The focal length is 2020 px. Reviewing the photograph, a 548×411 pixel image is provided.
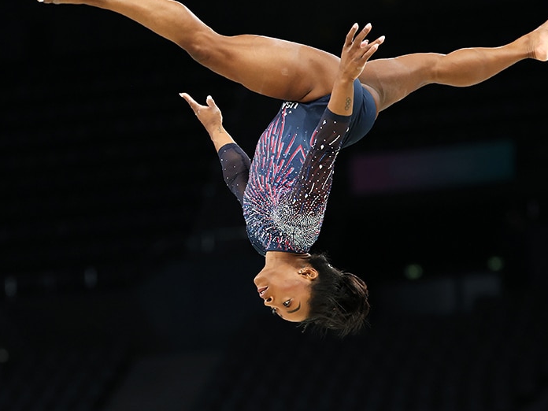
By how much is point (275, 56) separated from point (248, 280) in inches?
771

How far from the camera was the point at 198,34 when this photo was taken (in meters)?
7.69

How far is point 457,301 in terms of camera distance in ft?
86.8

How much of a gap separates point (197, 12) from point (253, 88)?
25.6 m

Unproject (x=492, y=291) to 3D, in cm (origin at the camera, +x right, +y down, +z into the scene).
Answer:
(283, 112, 2613)

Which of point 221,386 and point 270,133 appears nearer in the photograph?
point 270,133

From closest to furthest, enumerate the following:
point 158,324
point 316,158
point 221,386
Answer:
point 316,158 → point 221,386 → point 158,324

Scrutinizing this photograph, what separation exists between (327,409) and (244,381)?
2.49m

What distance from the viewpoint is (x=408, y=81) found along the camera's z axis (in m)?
8.72

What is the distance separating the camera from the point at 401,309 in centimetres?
2703

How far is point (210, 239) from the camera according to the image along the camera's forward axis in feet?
92.1

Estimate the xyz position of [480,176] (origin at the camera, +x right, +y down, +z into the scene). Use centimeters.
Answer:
(265, -37, 2588)

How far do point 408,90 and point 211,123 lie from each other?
1053mm

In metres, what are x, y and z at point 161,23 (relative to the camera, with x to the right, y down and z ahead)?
(-0.42, -0.68, 7.56)

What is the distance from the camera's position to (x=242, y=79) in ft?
26.0

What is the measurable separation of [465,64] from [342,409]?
13.2 m

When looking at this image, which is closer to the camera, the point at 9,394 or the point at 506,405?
the point at 506,405

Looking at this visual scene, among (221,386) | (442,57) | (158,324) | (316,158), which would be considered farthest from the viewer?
(158,324)

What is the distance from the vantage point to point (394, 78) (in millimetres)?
8640

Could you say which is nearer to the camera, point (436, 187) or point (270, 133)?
point (270, 133)

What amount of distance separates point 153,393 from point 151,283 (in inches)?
79.7

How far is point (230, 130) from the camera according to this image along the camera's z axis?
29.1 metres

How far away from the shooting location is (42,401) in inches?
987
